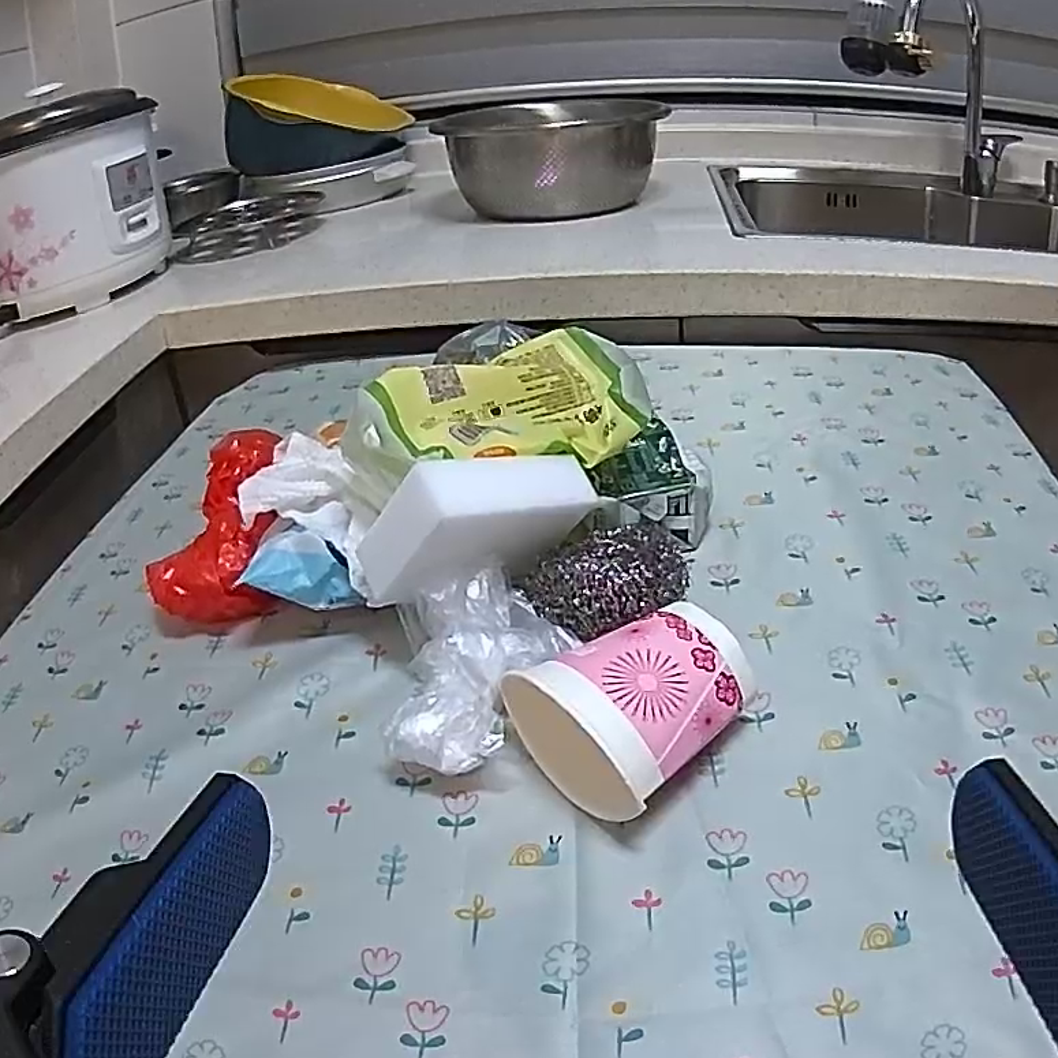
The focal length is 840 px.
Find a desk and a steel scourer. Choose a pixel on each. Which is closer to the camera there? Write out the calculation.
Desk: at (602, 1006), depth ≈ 25.1 cm
Steel scourer: at (602, 576), depth ≈ 38.9 cm
Comparison: 25.1 < 38.9
Answer: desk
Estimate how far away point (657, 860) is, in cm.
30.2
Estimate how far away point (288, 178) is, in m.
0.974
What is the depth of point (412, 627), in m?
0.391
